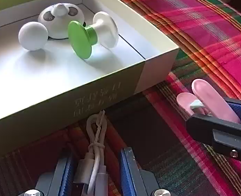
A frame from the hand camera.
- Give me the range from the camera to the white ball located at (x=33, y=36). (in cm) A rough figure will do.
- I'd say 17 cm.
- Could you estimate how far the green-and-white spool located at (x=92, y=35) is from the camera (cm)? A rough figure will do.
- About 16 cm.
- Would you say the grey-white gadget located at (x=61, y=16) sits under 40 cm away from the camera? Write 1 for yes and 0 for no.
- 1
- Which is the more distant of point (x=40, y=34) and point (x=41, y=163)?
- Point (x=40, y=34) is the farther one.
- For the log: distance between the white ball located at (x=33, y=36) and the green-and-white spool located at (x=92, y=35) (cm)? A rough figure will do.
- I'd say 5 cm.
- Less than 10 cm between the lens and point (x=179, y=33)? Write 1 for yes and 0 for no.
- 0
